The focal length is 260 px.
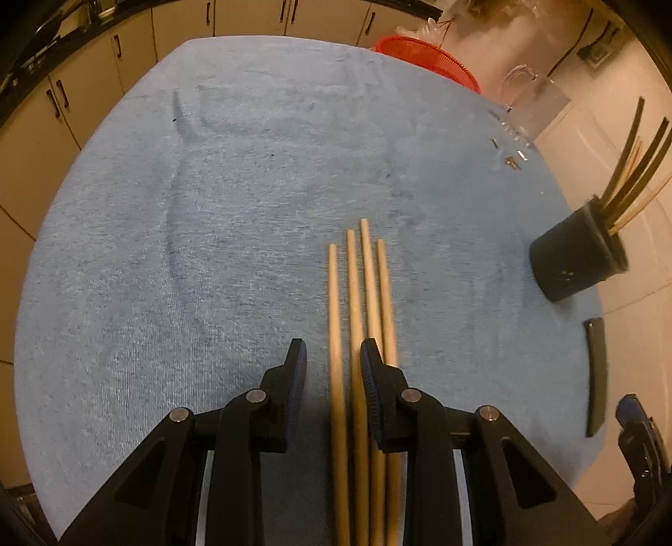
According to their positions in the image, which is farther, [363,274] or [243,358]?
[363,274]

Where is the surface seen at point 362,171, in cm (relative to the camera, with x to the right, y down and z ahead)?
(2.3, -8.5, 19.1)

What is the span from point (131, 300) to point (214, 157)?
0.389ft

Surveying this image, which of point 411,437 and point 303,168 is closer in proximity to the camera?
point 411,437

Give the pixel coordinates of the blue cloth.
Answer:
(210, 235)

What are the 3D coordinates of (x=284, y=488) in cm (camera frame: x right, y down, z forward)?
(-2.6, 11.2, 10.3)

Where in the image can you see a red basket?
[429,59]

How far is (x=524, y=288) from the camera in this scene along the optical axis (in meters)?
0.196

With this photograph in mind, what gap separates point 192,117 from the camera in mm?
177

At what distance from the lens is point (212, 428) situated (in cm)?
6.4

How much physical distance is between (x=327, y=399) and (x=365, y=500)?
0.064 metres

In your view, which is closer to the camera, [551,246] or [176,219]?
[176,219]

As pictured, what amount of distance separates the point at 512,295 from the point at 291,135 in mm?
236

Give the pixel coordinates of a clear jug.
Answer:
[534,105]

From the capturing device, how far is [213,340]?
4.90 inches

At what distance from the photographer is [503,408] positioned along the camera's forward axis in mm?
148

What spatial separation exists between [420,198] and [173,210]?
0.187 m

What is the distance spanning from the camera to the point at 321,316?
0.144 m

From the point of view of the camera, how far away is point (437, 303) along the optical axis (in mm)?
165

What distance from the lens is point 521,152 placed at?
0.315 meters
